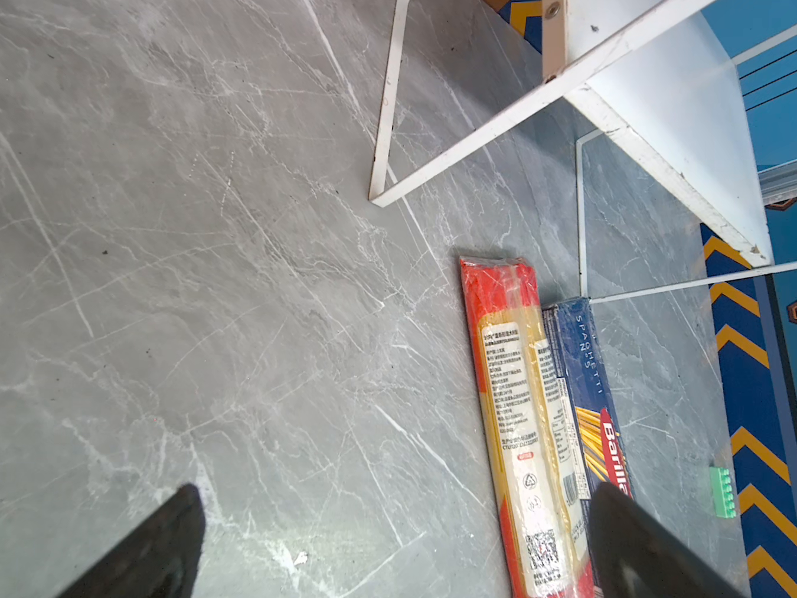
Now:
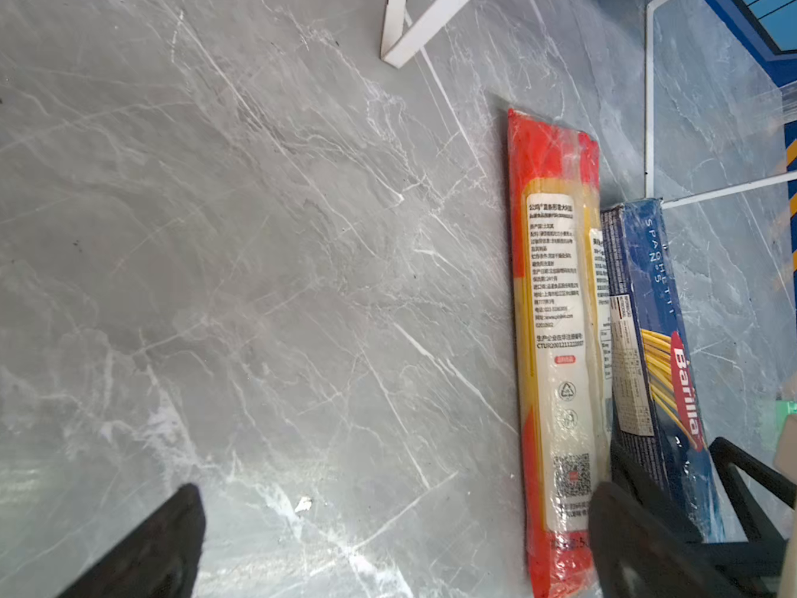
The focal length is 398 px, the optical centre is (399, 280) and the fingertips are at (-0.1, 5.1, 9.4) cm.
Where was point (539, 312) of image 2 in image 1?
[501, 420]
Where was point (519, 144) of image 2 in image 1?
[471, 287]
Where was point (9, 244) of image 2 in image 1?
[103, 354]
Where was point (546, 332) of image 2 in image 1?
[508, 436]
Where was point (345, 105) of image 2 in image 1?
[342, 237]
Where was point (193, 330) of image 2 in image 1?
[224, 414]
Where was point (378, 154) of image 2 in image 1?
[365, 272]
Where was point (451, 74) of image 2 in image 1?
[422, 207]
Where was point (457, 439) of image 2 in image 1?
[425, 503]
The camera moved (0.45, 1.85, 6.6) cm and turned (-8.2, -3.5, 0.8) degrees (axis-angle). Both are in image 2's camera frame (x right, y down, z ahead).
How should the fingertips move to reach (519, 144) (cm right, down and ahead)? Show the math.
Same point in image 1: (471, 287)
Lens distortion: small, but non-square pixels can throw off triangulation
Depth: about 25.5 cm
Right of the camera: about 7.8 cm
Down from the camera: about -8.2 cm
From the fingertips = (right, down, depth) - fingertips = (7.8, -8.2, 25.5) - (-0.1, 5.1, 9.4) = (7.9, -13.3, 16.1) cm
If I closed now, would that point be between the fingertips? no
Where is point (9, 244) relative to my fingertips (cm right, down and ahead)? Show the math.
Same point in image 1: (103, 354)
Lens distortion: small
Without the rotation = (103, 354) rotated by (8.2, 3.5, -0.8) degrees = (144, 298)
Shift in x = 144 - 9 = 135 px
Pixels from centre = 144 - 399 = -255 px
Depth = (focal length * move right - pixels from centre * move ahead) / shift = (398 * 0.45 - (-255) * 6.6) / 135 = (179.1 - (-1683)) / 135 = 1862.1 / 135 = 13.8 cm
Right of the camera = (x - centre x) * depth / focal length = (9 - 399) * 13.8 / 398 = -13.5 cm
Down from the camera = (y - centre y) * depth / focal length = (244 - 280) * 13.8 / 398 = -1.2 cm
From the fingertips = (right, down, depth) - fingertips = (-13.5, -1.2, 13.8) - (-0.1, 5.1, 9.4) = (-13.4, -6.3, 4.4) cm
If I closed now, would that point be between the fingertips? no
